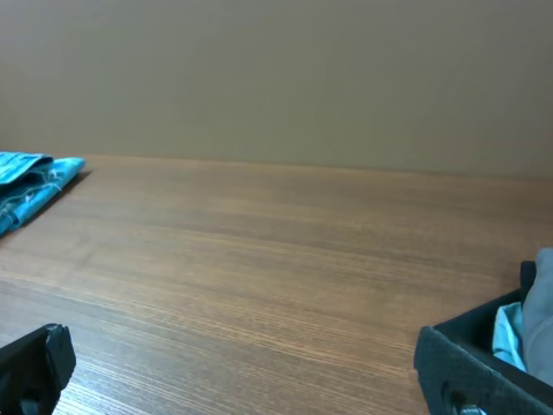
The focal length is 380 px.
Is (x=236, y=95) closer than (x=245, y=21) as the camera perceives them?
No

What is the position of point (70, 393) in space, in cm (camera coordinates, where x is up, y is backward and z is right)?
(-14.5, -27.6, -16.0)

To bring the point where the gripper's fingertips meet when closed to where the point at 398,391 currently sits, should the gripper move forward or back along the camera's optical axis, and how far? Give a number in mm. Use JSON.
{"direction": "forward", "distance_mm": 179}

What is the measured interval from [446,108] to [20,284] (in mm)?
586

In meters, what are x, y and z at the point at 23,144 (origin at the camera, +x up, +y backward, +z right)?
(0.150, -0.834, -0.601)

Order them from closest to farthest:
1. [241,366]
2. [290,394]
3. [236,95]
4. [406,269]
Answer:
[290,394] < [241,366] < [406,269] < [236,95]

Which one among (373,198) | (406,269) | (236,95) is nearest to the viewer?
(406,269)

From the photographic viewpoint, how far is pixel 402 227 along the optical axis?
45.8cm

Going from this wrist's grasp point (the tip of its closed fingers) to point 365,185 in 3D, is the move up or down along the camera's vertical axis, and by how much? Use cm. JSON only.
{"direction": "up", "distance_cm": 6.8}

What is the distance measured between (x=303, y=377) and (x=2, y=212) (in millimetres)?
479

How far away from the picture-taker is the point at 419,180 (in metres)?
0.567

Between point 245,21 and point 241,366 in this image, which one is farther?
point 245,21

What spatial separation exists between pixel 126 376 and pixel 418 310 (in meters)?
0.255

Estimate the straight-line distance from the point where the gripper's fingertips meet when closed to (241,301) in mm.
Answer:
272

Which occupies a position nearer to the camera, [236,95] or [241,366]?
[241,366]

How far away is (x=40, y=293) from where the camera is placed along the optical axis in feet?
1.251

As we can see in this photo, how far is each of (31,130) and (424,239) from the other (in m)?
0.840

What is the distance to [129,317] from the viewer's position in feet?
1.134

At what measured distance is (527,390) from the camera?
0.215ft

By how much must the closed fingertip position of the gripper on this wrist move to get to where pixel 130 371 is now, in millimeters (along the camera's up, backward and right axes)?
(-98, -198, -110)

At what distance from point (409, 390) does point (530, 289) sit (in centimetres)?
13.1

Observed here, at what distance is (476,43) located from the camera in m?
0.487

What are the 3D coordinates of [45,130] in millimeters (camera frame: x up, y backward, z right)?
(172, -790, -517)

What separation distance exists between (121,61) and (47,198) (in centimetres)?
27.5

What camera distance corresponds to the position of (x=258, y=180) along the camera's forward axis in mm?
602

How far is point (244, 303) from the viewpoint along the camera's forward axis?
358 mm

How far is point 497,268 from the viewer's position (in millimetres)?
388
